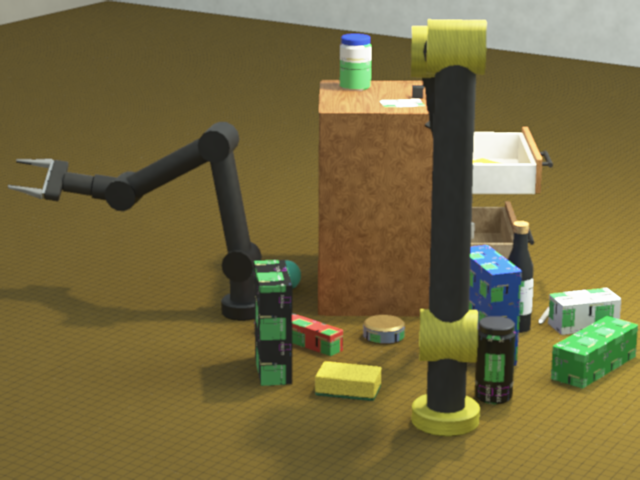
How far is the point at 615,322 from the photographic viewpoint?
314.3 centimetres

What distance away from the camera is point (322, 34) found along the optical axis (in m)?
6.279

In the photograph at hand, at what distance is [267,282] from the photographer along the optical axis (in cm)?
296.7

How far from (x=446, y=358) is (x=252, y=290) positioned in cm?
67.8

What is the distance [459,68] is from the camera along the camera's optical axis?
2.706 meters

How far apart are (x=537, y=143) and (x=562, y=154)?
0.135m

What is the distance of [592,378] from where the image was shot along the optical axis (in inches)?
119.20

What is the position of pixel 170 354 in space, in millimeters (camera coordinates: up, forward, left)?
(-231, 3157, 302)

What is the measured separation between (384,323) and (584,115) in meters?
2.032

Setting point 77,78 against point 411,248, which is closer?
point 411,248

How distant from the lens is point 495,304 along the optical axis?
3.051 metres

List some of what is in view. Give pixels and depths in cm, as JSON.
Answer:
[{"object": "jar", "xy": [355, 62], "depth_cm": 337.9}, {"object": "can", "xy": [384, 329], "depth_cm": 319.9}]

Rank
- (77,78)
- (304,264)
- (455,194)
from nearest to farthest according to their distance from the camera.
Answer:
1. (455,194)
2. (304,264)
3. (77,78)

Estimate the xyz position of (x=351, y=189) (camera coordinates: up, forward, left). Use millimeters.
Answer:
(106, 3271, -66)

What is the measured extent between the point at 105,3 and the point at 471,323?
4490mm

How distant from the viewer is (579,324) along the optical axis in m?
3.269

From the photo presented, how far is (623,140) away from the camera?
474.8 centimetres
